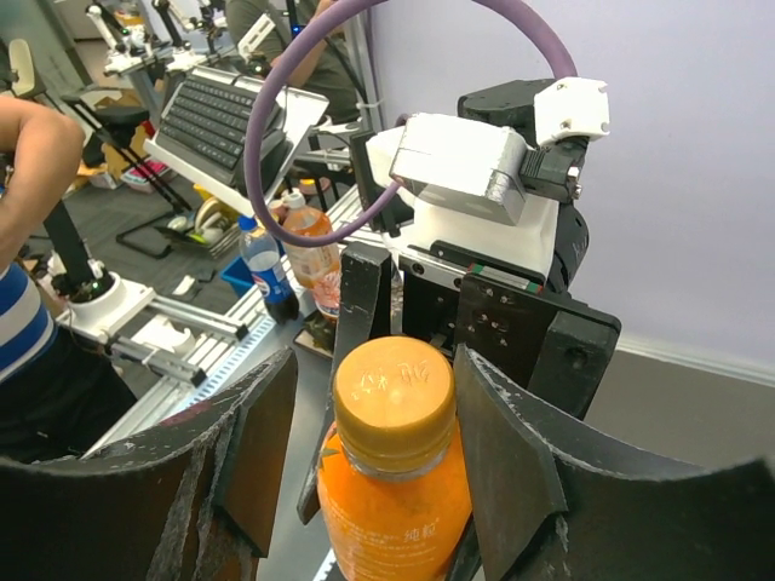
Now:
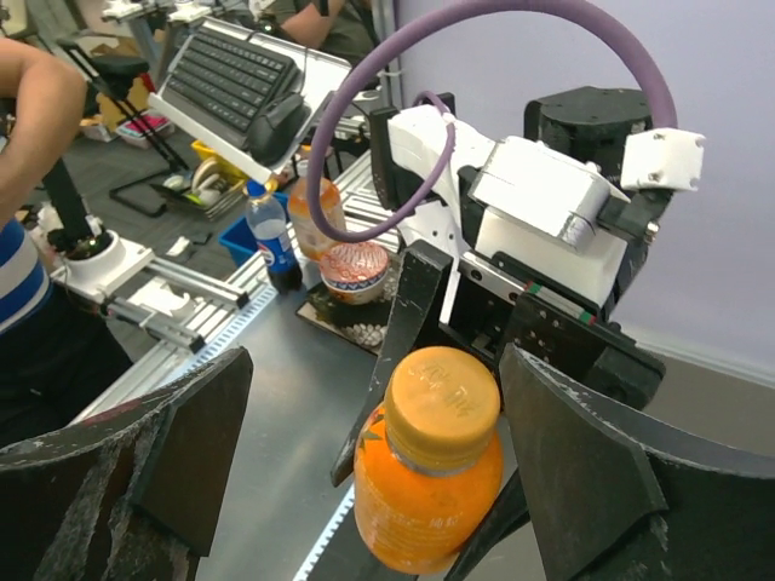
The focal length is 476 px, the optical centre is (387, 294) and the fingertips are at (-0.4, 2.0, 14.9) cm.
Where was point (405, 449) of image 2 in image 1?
[362, 455]
